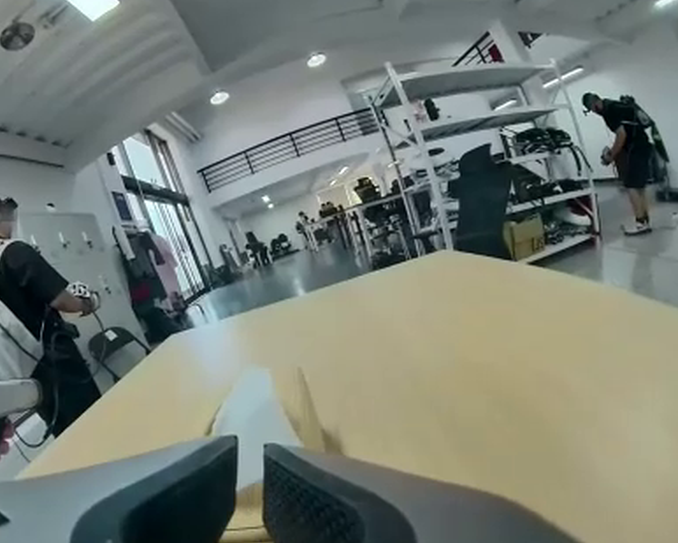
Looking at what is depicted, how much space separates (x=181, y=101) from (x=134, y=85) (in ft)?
1.573

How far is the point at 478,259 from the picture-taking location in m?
0.719

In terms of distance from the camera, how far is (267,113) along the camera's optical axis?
516.4 cm

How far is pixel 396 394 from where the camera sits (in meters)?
0.307

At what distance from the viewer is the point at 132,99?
6.178 ft

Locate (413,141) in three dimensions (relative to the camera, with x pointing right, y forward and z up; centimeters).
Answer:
(65.9, 226.0, 108.8)

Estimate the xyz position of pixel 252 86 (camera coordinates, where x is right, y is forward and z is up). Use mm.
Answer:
(-1560, 4951, 3944)

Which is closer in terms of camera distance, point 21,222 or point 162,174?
point 21,222

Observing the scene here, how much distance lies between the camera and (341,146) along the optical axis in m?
5.459

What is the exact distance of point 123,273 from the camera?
2401mm

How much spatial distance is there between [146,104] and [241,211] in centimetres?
337.5

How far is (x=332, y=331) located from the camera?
1.745 feet

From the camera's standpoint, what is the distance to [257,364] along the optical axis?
0.460 meters

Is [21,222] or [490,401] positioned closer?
[490,401]

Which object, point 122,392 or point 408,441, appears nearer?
point 408,441

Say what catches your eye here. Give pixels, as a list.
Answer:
- tissue (253,401)

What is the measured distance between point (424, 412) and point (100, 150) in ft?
10.988

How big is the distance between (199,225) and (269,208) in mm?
1498
